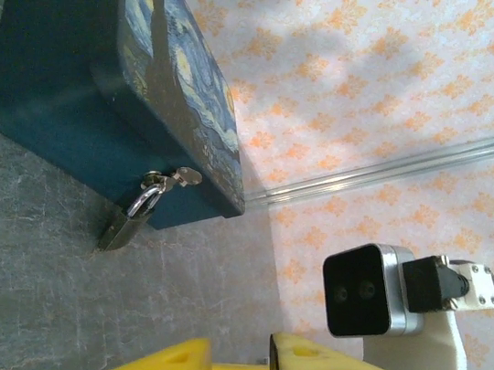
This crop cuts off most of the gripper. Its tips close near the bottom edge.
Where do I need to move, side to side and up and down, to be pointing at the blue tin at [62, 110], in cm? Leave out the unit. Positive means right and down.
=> [-8.2, -4.7]
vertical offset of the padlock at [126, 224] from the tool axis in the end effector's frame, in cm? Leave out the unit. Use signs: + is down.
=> 2.3
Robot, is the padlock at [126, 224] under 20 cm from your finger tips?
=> Yes.
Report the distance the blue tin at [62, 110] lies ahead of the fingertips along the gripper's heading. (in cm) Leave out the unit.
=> 9.4
